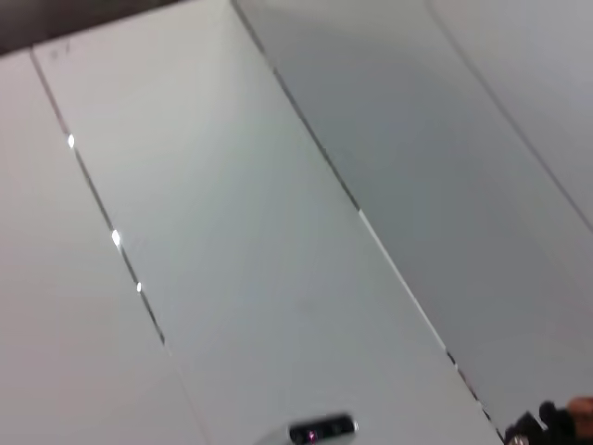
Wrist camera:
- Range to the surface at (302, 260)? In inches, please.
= 37
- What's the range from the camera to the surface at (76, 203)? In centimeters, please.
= 92
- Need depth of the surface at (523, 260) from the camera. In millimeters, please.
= 701
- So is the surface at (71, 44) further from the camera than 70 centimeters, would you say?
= Yes.
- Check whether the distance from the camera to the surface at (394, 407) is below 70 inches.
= Yes.
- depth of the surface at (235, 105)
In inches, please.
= 40
